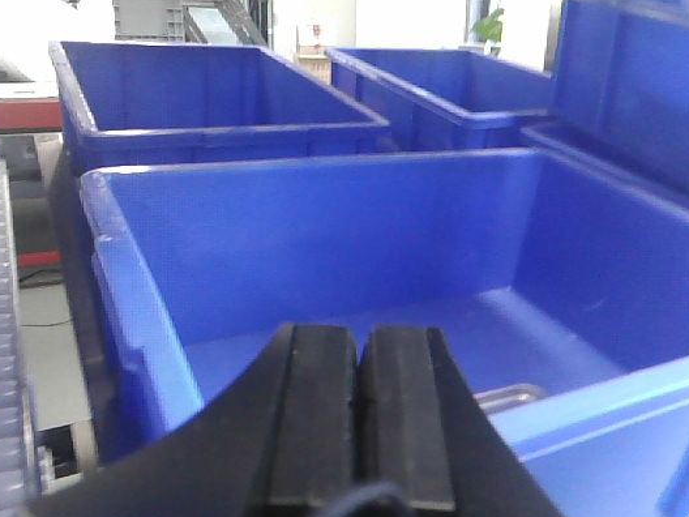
**Question:** Please determine whether the spot at [172, 344] is closer to the camera than the blue box near [336, 226]. Write 1 for yes and 0 for no.
**Answer:** 1

**Question:** What is the distance between the blue box near [336, 226] and the spot at [3, 449], measured point to point?
**Answer:** Approximately 327 millimeters.

**Question:** If I'm looking through this camera, how far away is the spot at [550, 438]?
**Answer:** Approximately 284 millimeters.

**Question:** How do the spot at [673, 479] and the spot at [366, 92] compare, which is closer to the camera?
**Answer:** The spot at [673, 479].

**Question:** In this photo, does the spot at [269, 235] lie less than 1300 millimeters from the point the shot was taken from? Write 1 for yes and 0 for no.
**Answer:** 1

**Question:** For this image, determine the depth of the spot at [424, 300].
**Answer:** Approximately 708 millimeters.

**Question:** Report the depth value at the spot at [3, 449].
**Answer:** Approximately 475 millimeters.

